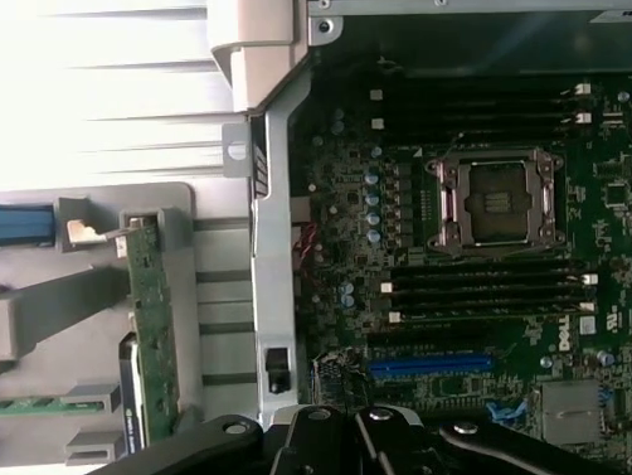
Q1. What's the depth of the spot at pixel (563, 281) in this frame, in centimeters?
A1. I'd estimate 36.3 centimeters.

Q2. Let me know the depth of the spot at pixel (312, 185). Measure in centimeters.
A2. I'd say 34.7 centimeters.

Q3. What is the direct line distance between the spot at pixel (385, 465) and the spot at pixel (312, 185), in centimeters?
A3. Roughly 27.1 centimeters.

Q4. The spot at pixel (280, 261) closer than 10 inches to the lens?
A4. Yes.

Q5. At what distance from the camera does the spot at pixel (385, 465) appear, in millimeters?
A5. About 87 millimeters from the camera.

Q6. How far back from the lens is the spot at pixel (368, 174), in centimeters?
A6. Roughly 35.5 centimeters from the viewpoint.

